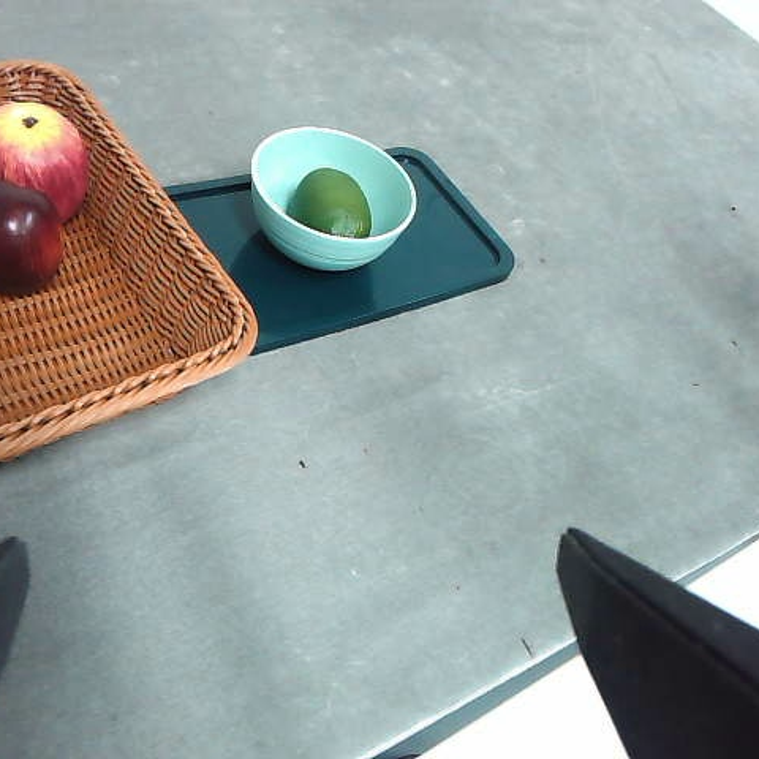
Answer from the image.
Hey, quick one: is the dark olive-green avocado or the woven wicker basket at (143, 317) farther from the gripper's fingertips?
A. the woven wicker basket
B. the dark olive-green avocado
B

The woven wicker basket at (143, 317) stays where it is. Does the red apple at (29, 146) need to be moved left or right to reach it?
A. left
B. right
B

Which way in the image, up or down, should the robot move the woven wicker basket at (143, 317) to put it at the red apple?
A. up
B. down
A

